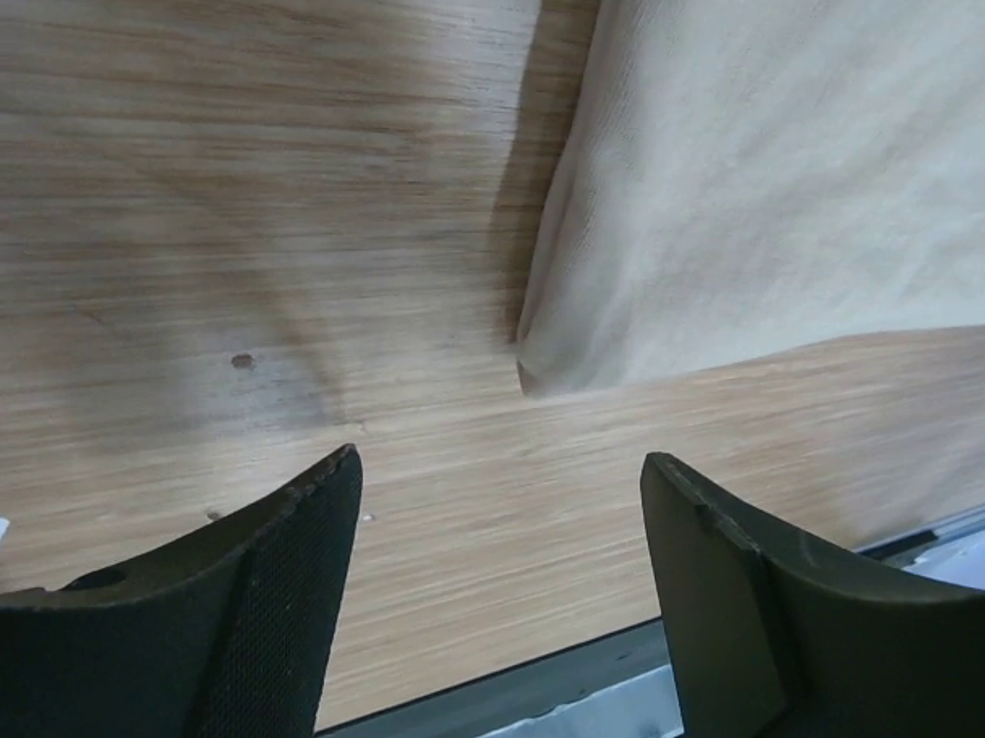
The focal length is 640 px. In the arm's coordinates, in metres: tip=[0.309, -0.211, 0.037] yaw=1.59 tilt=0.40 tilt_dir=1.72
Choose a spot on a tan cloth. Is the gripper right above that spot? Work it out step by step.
Tan cloth: at (797, 169)
Going straight down, the gripper lands at: (465, 383)
Offset right in the picture: about 0.076 m
Offset up in the picture: about 0.053 m
Picture right, in the arm's axes = (cos(yaw), sin(yaw)) = (cos(1.59), sin(1.59)) = (-0.019, 1.000)
Picture up, in the arm's axes = (-sin(yaw), cos(yaw)) = (-1.000, -0.019)
Move = offset right * picture right + offset up * picture up = 0.076 * (-0.019, 1.000) + 0.053 * (-1.000, -0.019) = (-0.054, 0.075) m
Target = tip + move = (0.309, -0.211) + (-0.054, 0.075) = (0.255, -0.136) m
Length of the move = sqrt((-0.054)^2 + 0.075^2) = 0.092 m
Lined up (within 0.02 m)? 0.092 >= 0.02, so no
